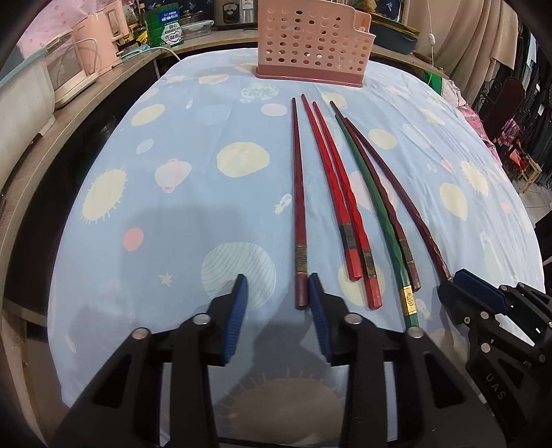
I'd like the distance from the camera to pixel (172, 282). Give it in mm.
121 millimetres
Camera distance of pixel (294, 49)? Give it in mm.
233 millimetres
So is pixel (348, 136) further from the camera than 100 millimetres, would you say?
yes
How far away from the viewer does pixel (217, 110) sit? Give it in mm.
218 millimetres
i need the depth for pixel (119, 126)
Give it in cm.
21.7 centimetres
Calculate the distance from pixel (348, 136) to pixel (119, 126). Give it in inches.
11.9 inches
